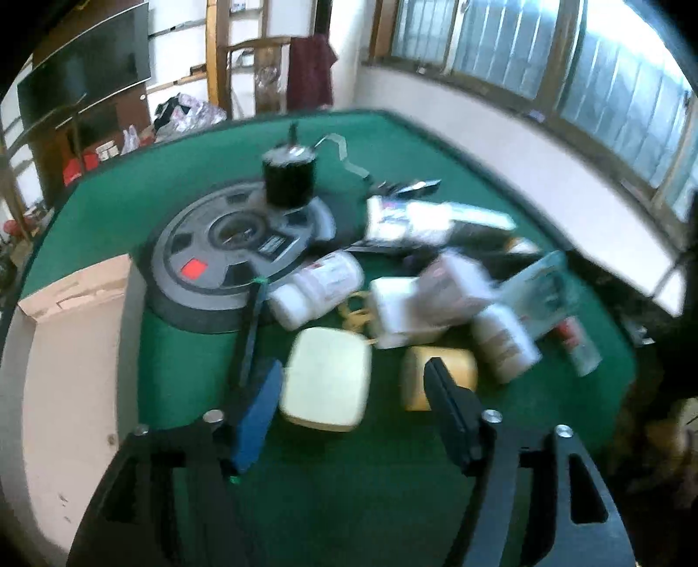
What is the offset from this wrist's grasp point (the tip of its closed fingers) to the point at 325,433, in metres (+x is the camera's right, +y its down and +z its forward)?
(-0.015, 0.049, 0.017)

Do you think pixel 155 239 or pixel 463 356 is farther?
pixel 155 239

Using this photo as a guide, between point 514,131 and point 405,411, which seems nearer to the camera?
point 405,411

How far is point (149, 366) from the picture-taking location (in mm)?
154

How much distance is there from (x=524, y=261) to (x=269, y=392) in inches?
9.41

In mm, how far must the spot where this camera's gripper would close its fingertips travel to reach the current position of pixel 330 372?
27

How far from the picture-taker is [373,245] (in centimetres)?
23.5

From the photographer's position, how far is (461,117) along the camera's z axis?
3.376 feet

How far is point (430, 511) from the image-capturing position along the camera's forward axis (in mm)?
120

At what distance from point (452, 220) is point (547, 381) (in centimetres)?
18.4

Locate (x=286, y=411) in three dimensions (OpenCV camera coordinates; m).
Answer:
(-0.035, 0.063, 0.135)

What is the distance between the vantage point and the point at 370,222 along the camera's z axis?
231mm

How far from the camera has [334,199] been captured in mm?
296

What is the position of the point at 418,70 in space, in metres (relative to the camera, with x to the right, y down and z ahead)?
(0.389, -1.283, 1.089)

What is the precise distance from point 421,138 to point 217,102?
1.719 metres

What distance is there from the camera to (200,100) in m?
1.117

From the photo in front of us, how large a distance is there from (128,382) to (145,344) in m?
0.041

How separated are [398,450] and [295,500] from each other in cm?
7.0

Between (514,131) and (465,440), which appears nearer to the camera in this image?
(465,440)

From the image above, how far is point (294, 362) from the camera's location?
0.154 metres

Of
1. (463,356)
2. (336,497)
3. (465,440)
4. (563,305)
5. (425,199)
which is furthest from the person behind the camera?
(425,199)

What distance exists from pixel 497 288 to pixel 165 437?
230mm

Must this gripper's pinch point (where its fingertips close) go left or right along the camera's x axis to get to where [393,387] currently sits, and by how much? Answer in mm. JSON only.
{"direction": "right", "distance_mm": 29}

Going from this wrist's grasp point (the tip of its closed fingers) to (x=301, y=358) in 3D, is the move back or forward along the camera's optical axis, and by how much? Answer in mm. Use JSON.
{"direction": "forward", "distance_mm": 26}

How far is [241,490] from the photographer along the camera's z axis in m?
0.118

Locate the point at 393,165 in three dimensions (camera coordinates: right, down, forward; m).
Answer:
(0.066, -0.202, 0.376)

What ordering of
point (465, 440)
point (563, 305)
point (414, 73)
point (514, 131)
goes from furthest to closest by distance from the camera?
point (414, 73), point (514, 131), point (563, 305), point (465, 440)
